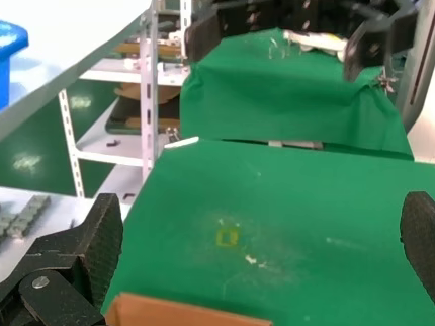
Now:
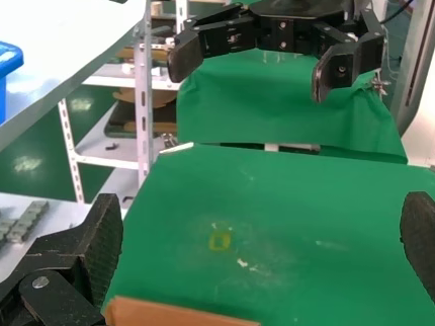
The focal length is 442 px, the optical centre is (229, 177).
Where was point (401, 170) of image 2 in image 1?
[409, 167]
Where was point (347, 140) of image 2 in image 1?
[353, 137]
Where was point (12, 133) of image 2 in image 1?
[14, 119]
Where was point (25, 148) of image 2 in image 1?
[25, 142]
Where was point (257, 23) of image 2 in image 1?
[278, 3]
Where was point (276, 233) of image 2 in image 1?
[285, 229]
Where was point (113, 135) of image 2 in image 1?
[115, 131]
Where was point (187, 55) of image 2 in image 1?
[205, 33]
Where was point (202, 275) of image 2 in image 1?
[210, 272]
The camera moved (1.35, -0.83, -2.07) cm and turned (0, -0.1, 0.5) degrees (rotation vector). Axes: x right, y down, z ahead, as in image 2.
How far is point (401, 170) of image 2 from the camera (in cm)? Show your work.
Same point in image 1: (409, 167)
Lens distortion: small
With the camera's turn undone = (409, 167) rotated by (0, 0.1, -0.5) degrees = (410, 165)
Parallax in x = 410 - 401 = 9 px, too small to triangulate
Depth: about 89.1 cm
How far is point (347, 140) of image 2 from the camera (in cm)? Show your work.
Same point in image 1: (353, 137)
Lens distortion: small
With the camera's turn undone = (353, 137) rotated by (0, 0.1, -0.5) degrees = (353, 136)
Parallax in x = 353 - 347 = 6 px, too small to triangulate
Depth: about 146.4 cm
